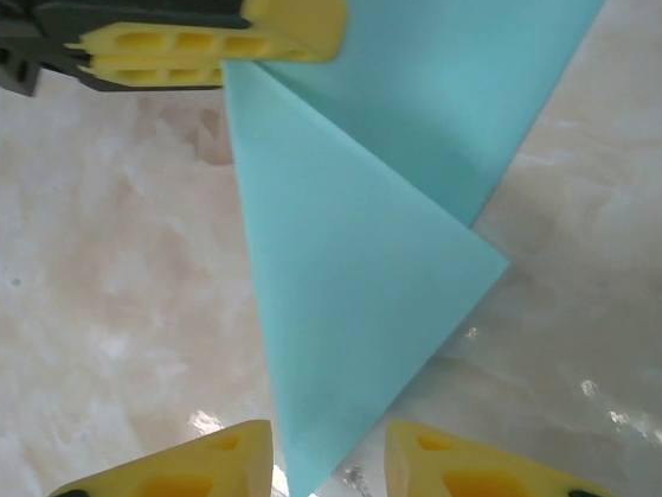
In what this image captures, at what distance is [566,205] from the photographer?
134 millimetres

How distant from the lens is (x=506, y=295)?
0.136 metres

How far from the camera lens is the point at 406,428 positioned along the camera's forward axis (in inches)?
3.25

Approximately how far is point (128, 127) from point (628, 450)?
211 millimetres

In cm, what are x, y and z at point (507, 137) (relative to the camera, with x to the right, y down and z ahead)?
(5.3, -3.4, 14.2)

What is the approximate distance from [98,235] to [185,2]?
0.469ft

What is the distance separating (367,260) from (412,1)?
3.14 inches

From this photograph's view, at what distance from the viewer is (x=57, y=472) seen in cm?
18.3

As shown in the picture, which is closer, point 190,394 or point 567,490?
point 567,490

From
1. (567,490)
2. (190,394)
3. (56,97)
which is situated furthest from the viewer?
(56,97)

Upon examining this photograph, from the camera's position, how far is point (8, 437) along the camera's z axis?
0.640 feet

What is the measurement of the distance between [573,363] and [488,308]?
2.7 cm

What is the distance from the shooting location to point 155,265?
0.182 m

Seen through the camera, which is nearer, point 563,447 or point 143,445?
point 563,447

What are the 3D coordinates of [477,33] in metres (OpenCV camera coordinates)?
(0.044, -0.065, 0.142)

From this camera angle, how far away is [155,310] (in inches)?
7.04

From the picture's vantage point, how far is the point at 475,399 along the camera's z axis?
0.439 feet
